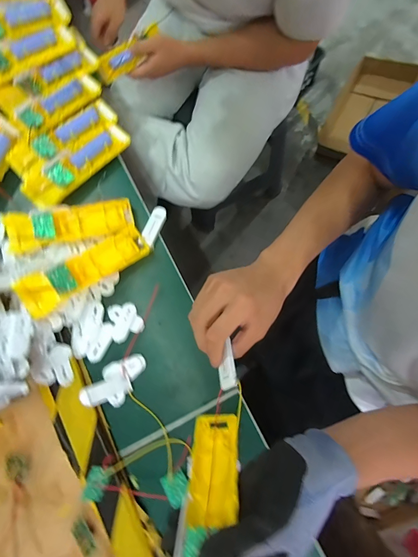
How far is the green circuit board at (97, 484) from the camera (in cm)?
34.0
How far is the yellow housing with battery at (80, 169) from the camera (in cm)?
43.5
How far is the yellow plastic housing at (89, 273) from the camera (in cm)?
39.3
